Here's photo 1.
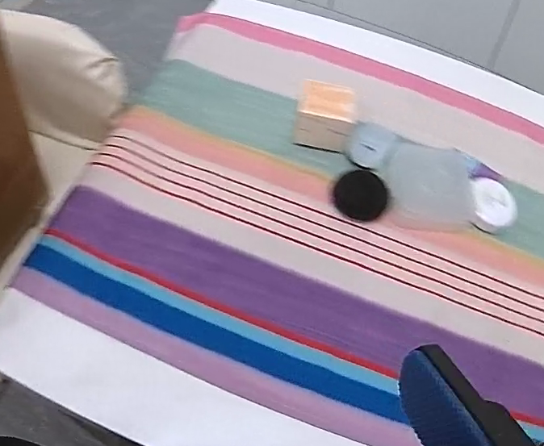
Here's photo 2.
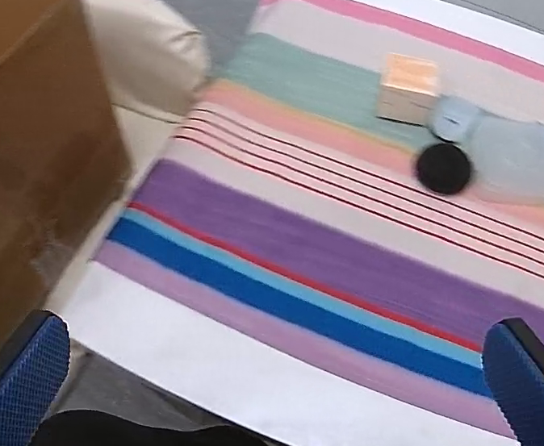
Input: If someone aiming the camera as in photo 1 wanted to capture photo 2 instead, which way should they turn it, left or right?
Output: Left.
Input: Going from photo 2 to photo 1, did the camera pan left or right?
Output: Right.
